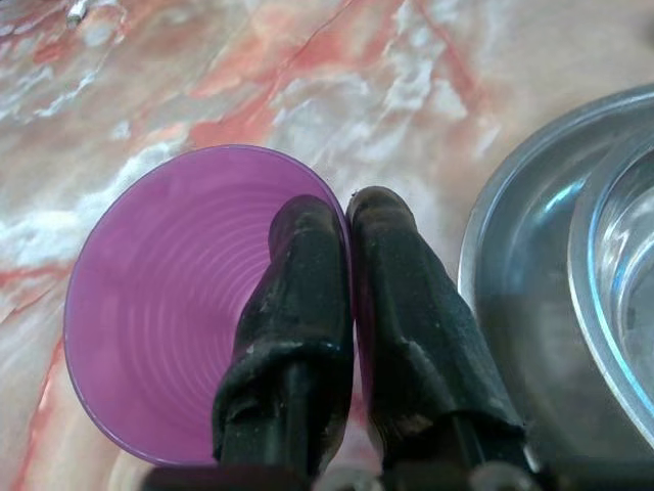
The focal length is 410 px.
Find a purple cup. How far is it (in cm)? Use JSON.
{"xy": [174, 298], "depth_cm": 12.4}
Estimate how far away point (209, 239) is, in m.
0.130
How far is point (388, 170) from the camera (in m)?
0.210
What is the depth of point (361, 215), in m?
0.090
